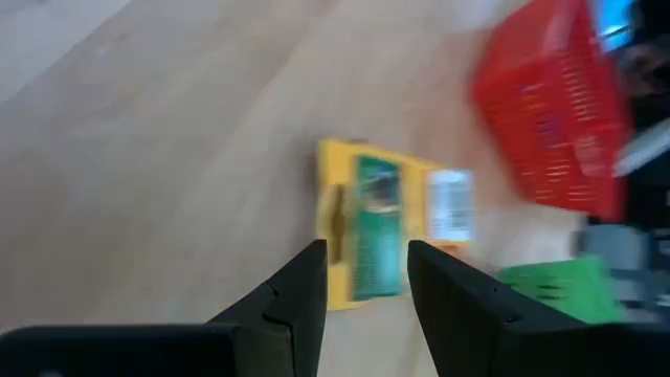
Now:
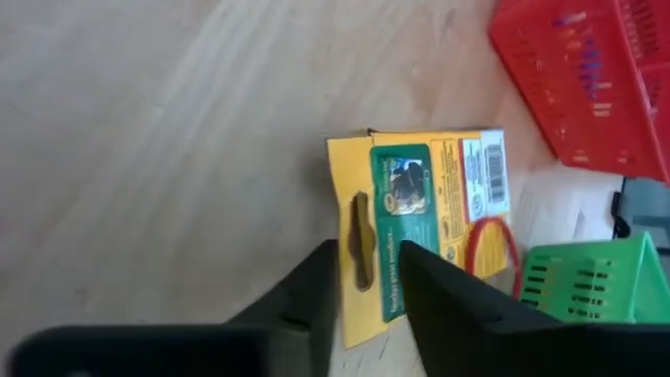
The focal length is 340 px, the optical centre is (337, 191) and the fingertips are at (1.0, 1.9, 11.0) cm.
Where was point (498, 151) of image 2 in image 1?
[462, 188]
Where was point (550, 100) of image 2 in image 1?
[517, 148]
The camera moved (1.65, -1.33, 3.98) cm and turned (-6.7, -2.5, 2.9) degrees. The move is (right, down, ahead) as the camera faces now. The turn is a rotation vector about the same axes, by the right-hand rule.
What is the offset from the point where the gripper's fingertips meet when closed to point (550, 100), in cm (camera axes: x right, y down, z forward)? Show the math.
Match in image 1: (517, 148)
Lens distortion: small
Corrected for the turn = (517, 148) rotated by (6.7, 2.5, -2.9) degrees = (538, 95)
Shift in x = 538 − 550 = -12 px
Pixels from centre = 538 − 337 = 201 px
Depth = (focal length × move right − pixels from centre × move ahead) ÷ shift = (340 × 1.65 − 201 × 3.98) ÷ (-12) = (561 − 799.98) ÷ (-12) = -238.98 ÷ (-12) = 19.9 cm
Right of the camera ≈ 12.6 cm
Down from the camera ≈ -5.4 cm
From the fingertips = (right, down, depth) − fingertips = (12.6, -5.4, 19.9) − (1.0, 1.9, 11.0) = (11.6, -7.3, 8.9) cm
Between the fingers? no
